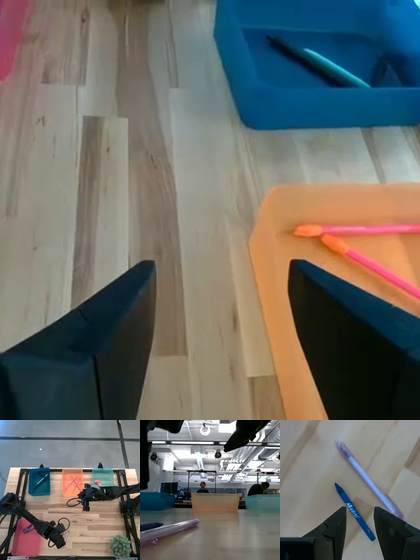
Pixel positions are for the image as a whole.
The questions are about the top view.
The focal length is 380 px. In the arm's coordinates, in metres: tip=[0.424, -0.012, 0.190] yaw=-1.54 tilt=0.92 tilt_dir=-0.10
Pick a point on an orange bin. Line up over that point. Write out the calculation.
Orange bin: pixel (307, 353)
Going straight down, the gripper lands at: (160, 375)
Offset right in the image ≈ 0.017 m
Offset up in the image ≈ -0.023 m (as if seen from straight overhead; perspective puts the point's pixel above the landing spot)
Image right, in the arm's axes = (cos(yaw), sin(yaw)) = (cos(-1.54), sin(-1.54)) = (0.031, -1.000)
Image up, in the arm's axes = (-sin(yaw), cos(yaw)) = (1.000, 0.031)
Move = offset right · image right + offset up · image up = 0.017 · (0.031, -1.000) + (-0.023) · (1.000, 0.031) = (-0.022, -0.018) m
Goal = tip + move = (0.424, -0.012) + (-0.022, -0.018) = (0.402, -0.030) m
Length of the move = √((-0.022)² + (-0.018)²) = 0.028 m
Lined up to begin with (within 0.02 m)? 0.028 ≥ 0.02, so no
